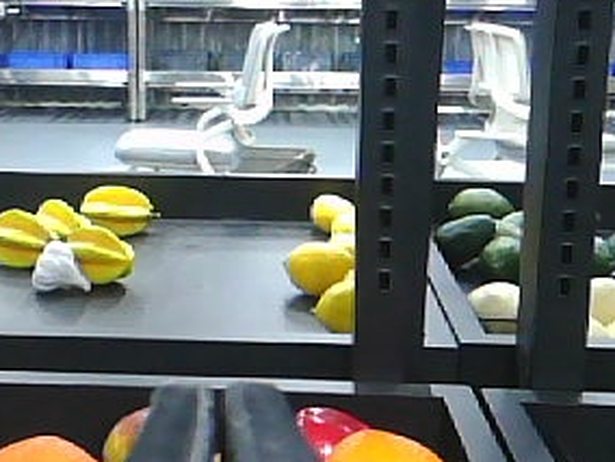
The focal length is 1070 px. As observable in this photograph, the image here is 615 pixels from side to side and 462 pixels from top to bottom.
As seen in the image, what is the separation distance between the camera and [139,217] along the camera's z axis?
4.729ft

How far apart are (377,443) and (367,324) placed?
0.16 metres

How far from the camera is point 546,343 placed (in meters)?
0.82

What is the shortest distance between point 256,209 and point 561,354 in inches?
31.57

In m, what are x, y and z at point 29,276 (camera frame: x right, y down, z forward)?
(-0.334, 0.055, 1.274)

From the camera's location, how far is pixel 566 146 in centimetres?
78.6

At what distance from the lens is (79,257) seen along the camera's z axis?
1222 mm

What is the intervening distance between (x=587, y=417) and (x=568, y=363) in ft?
0.14

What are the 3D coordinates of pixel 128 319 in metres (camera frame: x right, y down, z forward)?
(-0.187, 0.094, 1.126)

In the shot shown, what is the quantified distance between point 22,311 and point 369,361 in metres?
0.48

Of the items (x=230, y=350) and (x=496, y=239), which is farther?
(x=496, y=239)

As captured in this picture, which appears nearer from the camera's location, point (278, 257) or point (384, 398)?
point (384, 398)

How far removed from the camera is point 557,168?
79.2 cm

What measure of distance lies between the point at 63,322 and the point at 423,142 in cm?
50.8

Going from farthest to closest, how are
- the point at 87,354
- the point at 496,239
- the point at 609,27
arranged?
the point at 496,239, the point at 87,354, the point at 609,27

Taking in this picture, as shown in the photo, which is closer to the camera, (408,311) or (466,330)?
(408,311)

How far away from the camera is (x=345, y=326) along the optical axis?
3.537 ft

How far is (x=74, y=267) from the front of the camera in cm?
120.8

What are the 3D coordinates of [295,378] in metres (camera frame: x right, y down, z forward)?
(-0.010, 0.124, 0.908)

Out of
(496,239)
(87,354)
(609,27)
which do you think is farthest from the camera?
(496,239)

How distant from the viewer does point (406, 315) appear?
2.686 feet

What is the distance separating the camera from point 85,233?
1254 mm

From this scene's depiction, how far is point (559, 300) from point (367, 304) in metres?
0.14
